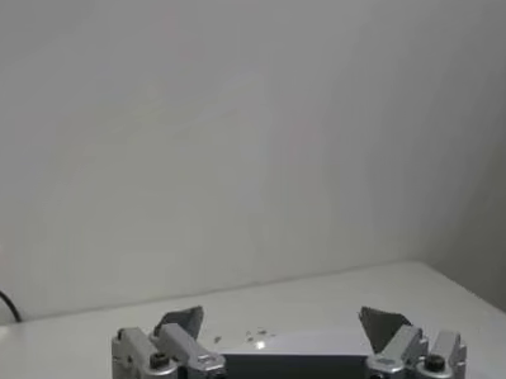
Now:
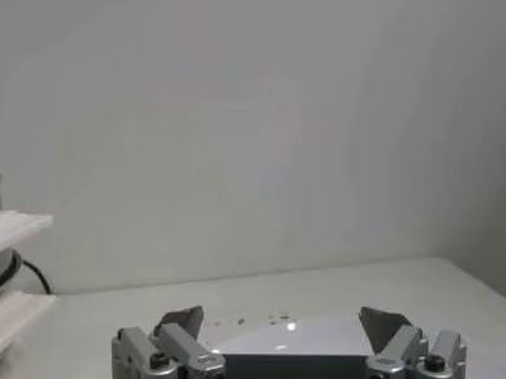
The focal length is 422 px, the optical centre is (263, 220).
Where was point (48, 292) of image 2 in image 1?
[16, 317]
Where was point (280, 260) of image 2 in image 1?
[258, 272]
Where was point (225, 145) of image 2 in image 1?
[195, 157]
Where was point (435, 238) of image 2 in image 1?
[413, 243]
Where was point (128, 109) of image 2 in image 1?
[93, 124]
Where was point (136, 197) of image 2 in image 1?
[105, 214]
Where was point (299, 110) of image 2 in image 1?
[270, 119]
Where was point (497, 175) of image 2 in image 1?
[471, 177]
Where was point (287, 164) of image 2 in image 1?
[259, 174]
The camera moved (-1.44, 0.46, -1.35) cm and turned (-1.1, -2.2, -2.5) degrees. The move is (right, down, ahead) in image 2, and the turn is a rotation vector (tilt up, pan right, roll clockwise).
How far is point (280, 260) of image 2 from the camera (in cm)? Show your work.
Same point in image 1: (258, 272)
Lens distortion: small
Without the rotation = (258, 272) rotated by (1.1, 2.2, 2.5) degrees = (272, 264)
Parallax in x = 272 − 280 = -8 px, too small to triangulate
Estimated depth ≈ 68.0 cm
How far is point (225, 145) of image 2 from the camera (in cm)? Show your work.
Same point in image 1: (195, 157)
Lens distortion: small
Without the rotation = (195, 157) rotated by (1.1, 2.2, 2.5) degrees = (214, 147)
Parallax in x = 214 − 225 = -11 px
Pixels from centre = 214 − 263 = -49 px
Depth = (focal length × move right − pixels from centre × move ahead) ÷ parallax = (422 × (-1.44) − (-49) × (-1.35)) ÷ (-11) = (-607.68 − 66.15) ÷ (-11) = -673.83 ÷ (-11) = 61.3 cm
